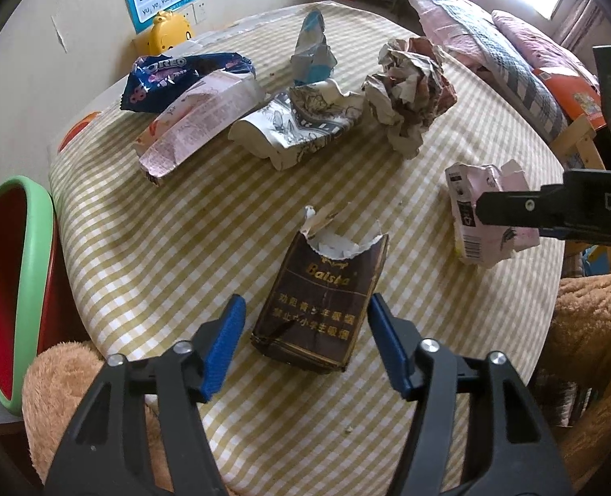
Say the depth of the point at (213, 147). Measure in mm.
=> about 158 mm
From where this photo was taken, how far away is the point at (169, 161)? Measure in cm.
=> about 12.1 cm
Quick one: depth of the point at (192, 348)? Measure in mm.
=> about 74 mm
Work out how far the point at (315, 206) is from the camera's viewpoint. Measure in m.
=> about 0.152 m
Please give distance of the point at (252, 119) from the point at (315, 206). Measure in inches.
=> about 2.6 in
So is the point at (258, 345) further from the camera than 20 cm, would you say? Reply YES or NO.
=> NO
